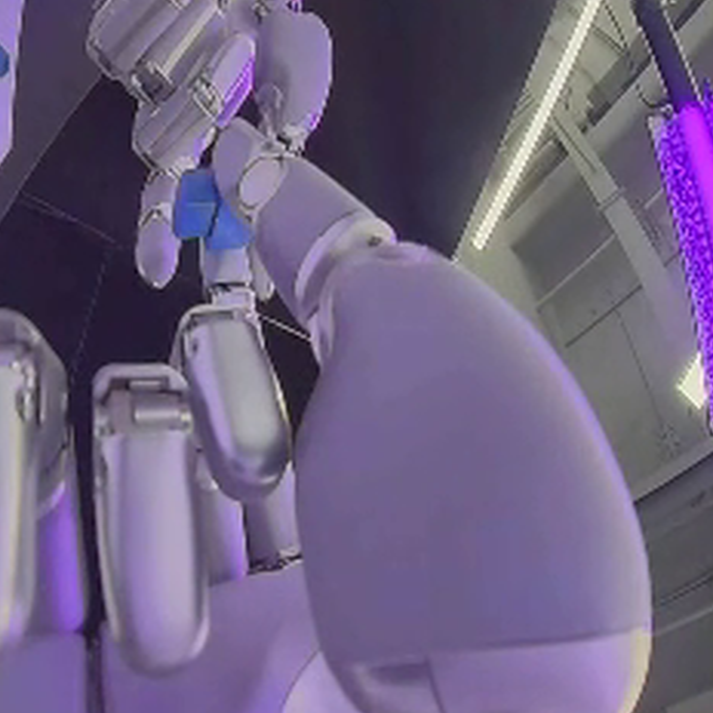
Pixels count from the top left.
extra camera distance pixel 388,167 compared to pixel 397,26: 7.9 inches.
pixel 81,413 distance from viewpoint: 27.3 inches.
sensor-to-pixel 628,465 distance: 90.9 inches.
